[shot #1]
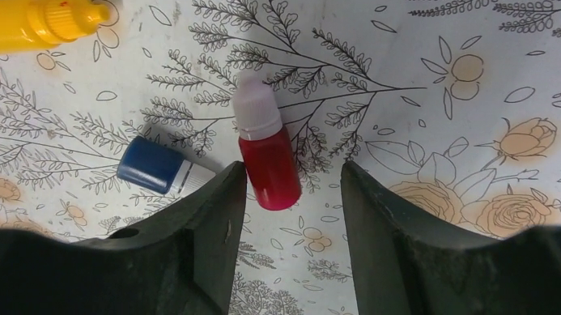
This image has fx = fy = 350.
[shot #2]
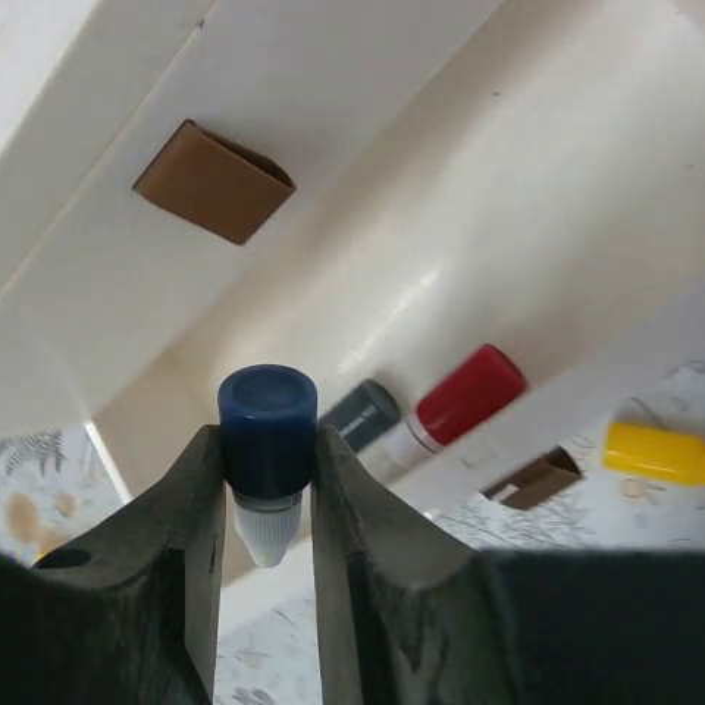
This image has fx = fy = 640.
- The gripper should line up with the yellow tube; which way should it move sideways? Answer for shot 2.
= right
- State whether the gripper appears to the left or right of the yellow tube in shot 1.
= right
